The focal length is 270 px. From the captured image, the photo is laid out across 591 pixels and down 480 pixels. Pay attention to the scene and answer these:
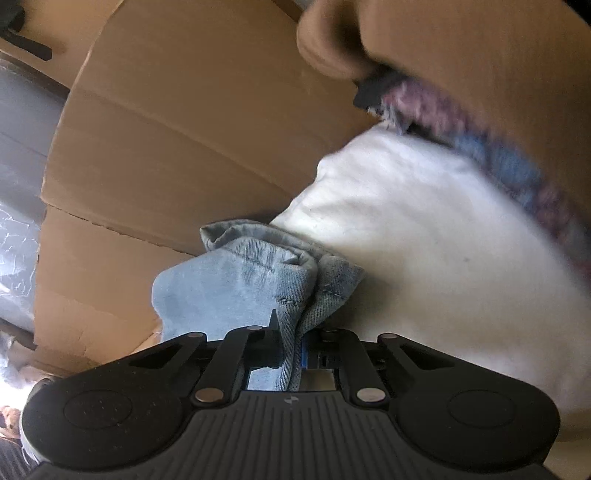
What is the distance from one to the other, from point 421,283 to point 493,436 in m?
0.096

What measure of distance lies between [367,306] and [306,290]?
4.3cm

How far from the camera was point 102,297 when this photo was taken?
317 mm

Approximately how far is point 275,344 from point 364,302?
0.067 meters

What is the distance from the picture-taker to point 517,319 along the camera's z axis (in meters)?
0.087

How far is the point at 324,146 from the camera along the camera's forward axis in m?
0.203

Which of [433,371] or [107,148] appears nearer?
[433,371]

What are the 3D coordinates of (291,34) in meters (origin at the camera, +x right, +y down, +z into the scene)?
(-0.003, -0.136, 0.132)

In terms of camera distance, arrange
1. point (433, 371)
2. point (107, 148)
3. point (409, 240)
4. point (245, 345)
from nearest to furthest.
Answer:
point (433, 371)
point (245, 345)
point (409, 240)
point (107, 148)

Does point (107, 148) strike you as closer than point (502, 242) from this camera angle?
No

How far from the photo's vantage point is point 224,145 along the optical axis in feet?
0.626

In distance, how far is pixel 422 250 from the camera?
131mm

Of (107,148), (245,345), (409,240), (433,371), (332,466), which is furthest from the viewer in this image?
(107,148)

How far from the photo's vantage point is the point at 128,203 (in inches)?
8.47

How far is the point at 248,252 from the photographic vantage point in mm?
180

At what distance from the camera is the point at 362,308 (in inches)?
5.75

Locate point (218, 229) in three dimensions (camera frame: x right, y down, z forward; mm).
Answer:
(-73, -21, 247)

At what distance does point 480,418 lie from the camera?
1.63 inches

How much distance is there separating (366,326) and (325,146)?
0.139 meters

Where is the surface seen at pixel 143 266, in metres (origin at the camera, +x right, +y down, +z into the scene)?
(-0.182, 0.017, 0.289)

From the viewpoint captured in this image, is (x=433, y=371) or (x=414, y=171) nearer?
(x=433, y=371)

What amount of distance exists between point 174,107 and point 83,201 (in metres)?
0.134

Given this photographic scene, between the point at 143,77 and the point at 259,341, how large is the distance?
0.579 ft
